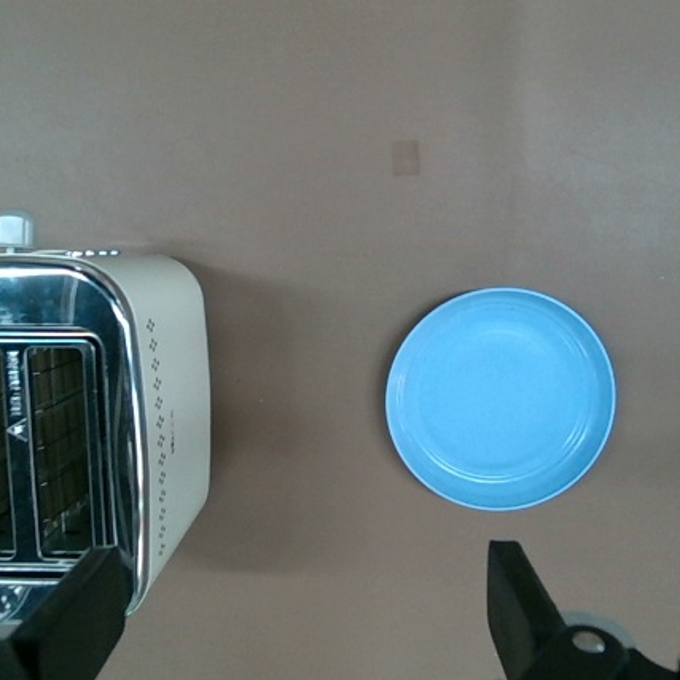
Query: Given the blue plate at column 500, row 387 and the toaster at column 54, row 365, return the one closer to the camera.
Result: toaster
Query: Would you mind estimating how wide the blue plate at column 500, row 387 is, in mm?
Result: 200
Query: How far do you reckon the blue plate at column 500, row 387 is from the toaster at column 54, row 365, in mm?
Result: 360
